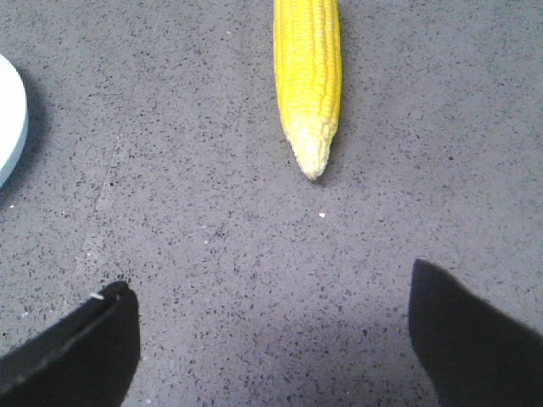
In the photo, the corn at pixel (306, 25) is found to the right of the gripper.
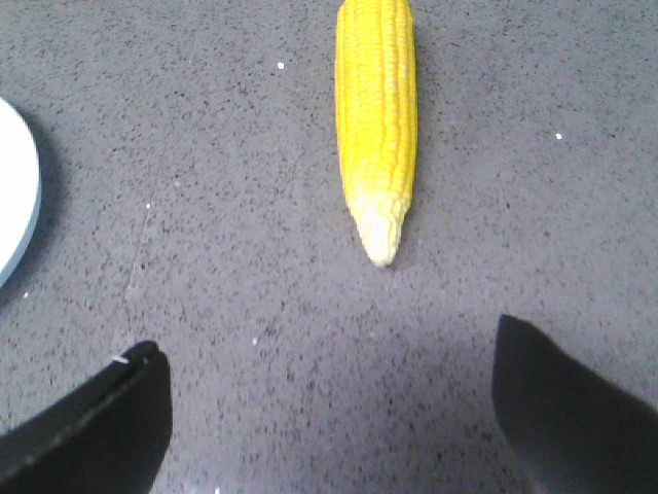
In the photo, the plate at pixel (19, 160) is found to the left of the gripper.
